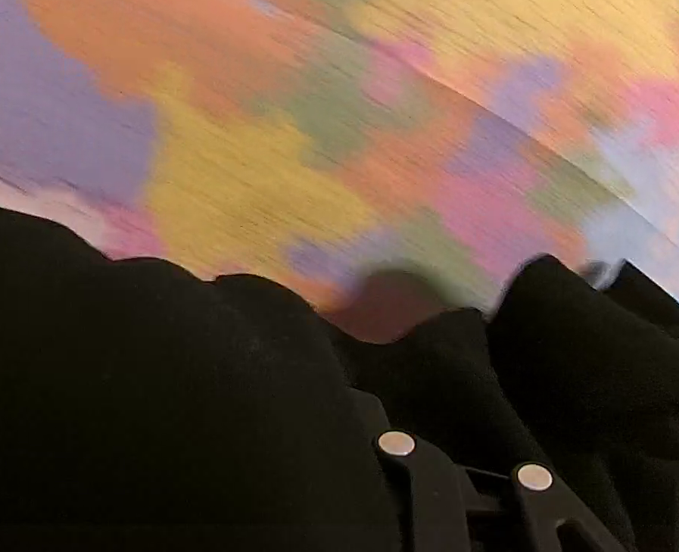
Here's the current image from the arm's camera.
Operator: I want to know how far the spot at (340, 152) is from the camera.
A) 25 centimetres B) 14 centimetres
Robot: A
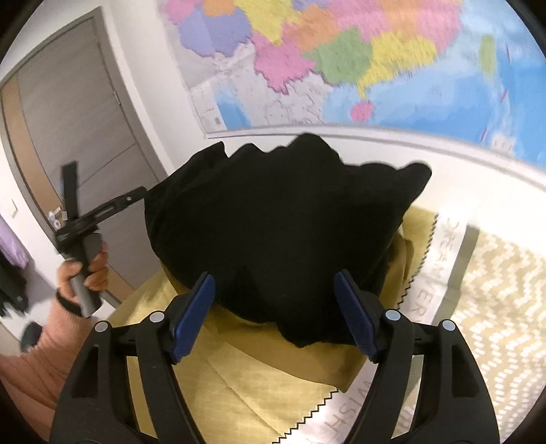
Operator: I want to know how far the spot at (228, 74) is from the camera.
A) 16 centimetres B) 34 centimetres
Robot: B
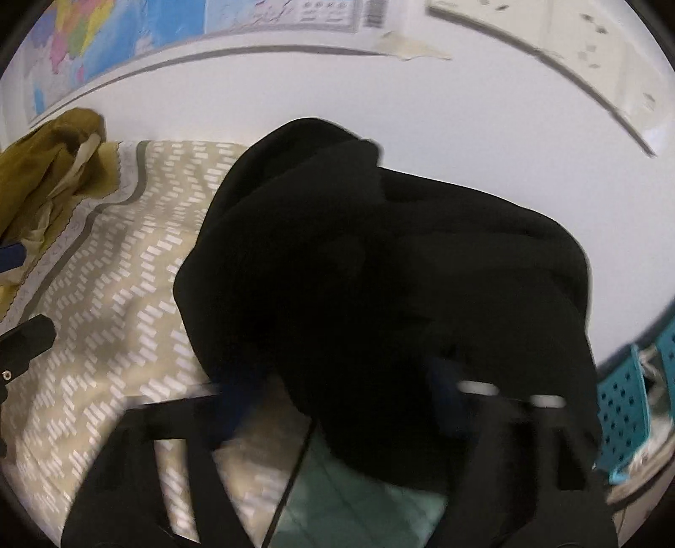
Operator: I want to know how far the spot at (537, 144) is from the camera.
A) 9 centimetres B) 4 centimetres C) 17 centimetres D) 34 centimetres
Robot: C
